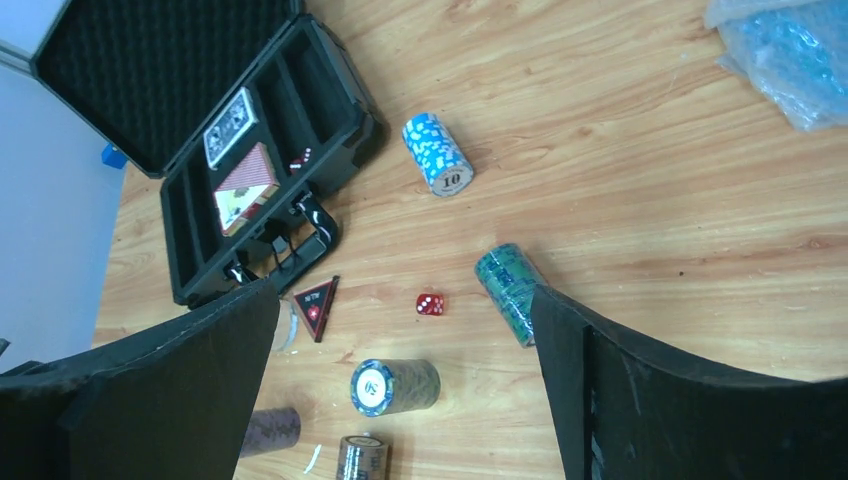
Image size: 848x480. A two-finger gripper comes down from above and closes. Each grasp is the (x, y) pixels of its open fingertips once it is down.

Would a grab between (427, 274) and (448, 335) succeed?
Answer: No

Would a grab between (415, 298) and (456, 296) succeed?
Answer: Yes

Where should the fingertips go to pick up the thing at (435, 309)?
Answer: [[432, 286], [433, 325]]

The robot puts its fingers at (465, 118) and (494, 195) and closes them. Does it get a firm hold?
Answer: No

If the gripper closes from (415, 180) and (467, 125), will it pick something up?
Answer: Yes

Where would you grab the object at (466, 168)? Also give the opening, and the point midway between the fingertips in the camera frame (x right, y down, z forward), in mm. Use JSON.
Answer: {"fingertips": [[419, 176], [469, 137]], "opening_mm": 59, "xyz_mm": [22, -74, 394]}

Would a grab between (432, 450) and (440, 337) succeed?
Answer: No

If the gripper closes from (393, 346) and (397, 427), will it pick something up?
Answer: Yes

